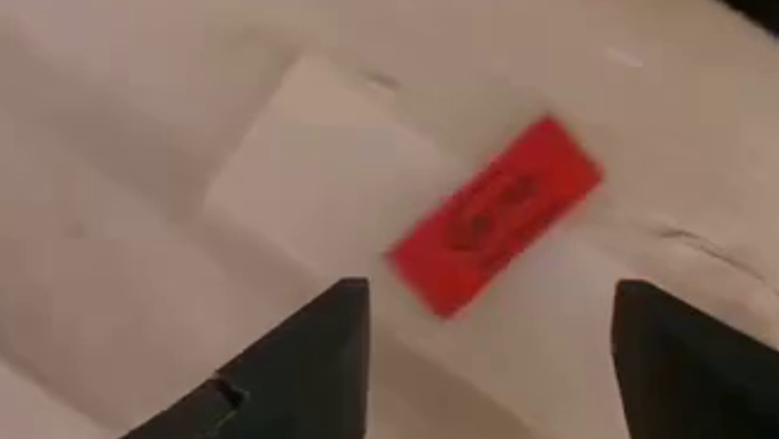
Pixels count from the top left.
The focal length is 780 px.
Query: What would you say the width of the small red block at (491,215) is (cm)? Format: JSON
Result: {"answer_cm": 1.9}
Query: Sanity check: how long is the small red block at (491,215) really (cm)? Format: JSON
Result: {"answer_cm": 5.0}
